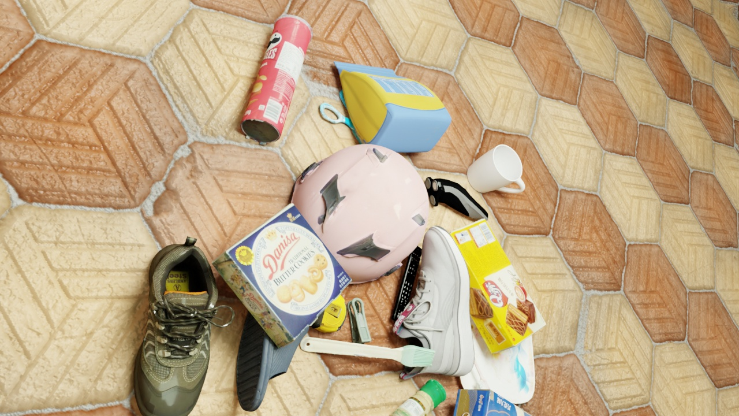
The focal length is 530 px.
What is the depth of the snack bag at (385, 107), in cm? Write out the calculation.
Edge pixels: (320, 105), (436, 143)
True span across the view: about 23.4 cm
Apparent span = sqrt((436 - 320)^2 + (143 - 105)^2) = 122 px
Distance from the camera = focal length * true span / apparent span = 530 * 23.4 / 122 = 101.7 cm
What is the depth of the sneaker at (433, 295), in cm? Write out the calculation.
Edge pixels: (431, 227), (441, 374)
True span across the view: about 24.9 cm
Apparent span = sqrt((441 - 431)^2 + (374 - 227)^2) = 147 px
Distance from the camera = focal length * true span / apparent span = 530 * 24.9 / 147 = 89.8 cm
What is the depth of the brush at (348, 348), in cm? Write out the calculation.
Edge pixels: (300, 346), (433, 358)
True span across the view: about 21.1 cm
Apparent span = sqrt((433 - 300)^2 + (358 - 346)^2) = 134 px
Distance from the camera = focal length * true span / apparent span = 530 * 21.1 / 134 = 83.5 cm
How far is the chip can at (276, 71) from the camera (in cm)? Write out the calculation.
Edge pixels: (299, 17), (256, 141)
True span across the view: about 22.6 cm
Apparent span = sqrt((299 - 256)^2 + (141 - 17)^2) = 131 px
Distance from the camera = focal length * true span / apparent span = 530 * 22.6 / 131 = 91.4 cm
